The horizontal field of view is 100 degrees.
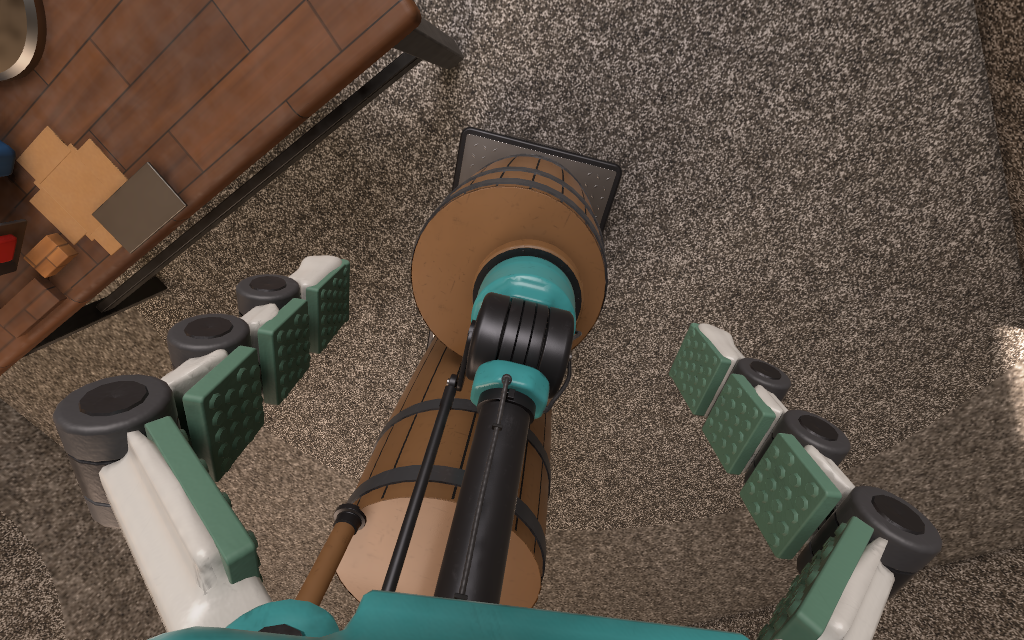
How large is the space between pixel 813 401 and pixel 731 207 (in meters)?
0.869

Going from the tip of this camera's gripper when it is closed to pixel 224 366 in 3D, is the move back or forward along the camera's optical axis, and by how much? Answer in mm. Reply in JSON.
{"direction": "back", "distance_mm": 65}

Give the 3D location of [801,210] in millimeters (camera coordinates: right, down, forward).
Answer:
(925, -350, 1375)

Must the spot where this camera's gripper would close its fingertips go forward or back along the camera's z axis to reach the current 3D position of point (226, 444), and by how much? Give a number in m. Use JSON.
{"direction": "back", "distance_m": 0.064}

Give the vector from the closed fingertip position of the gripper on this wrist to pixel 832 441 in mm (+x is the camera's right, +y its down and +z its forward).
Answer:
(72, 28, -49)

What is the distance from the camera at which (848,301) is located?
4.884ft

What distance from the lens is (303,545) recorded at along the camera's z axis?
2352mm

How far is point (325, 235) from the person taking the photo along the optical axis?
1.562 m

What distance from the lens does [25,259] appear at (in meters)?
0.855

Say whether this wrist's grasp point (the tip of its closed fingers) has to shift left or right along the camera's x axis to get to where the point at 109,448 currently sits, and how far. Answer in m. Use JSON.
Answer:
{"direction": "left", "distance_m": 0.066}

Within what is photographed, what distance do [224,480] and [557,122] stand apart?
2306 millimetres

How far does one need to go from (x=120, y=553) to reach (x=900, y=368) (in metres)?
3.624

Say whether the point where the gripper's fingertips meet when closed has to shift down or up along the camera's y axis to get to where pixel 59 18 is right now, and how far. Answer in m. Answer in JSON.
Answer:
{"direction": "up", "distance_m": 0.477}

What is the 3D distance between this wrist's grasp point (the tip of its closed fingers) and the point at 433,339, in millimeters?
1119

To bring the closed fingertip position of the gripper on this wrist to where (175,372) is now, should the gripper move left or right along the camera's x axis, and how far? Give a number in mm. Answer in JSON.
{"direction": "left", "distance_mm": 67}

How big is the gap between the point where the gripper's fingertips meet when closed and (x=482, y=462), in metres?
0.356

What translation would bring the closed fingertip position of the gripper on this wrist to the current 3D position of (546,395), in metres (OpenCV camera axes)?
(0.040, 0.094, 0.387)

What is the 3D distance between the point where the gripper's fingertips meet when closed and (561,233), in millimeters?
610

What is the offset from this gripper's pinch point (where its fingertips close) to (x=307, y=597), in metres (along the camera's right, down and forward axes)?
(-0.265, 0.356, 0.402)

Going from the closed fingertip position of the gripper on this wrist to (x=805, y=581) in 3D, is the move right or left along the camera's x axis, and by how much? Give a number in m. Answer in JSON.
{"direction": "right", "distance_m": 0.046}
